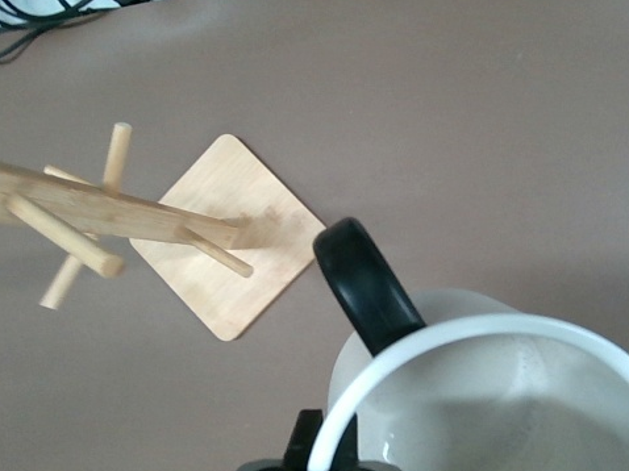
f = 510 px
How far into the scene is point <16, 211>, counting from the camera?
24.7 cm
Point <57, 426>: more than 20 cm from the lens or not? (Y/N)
Y
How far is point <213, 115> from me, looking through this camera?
56.3 cm
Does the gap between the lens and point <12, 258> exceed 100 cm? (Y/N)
N
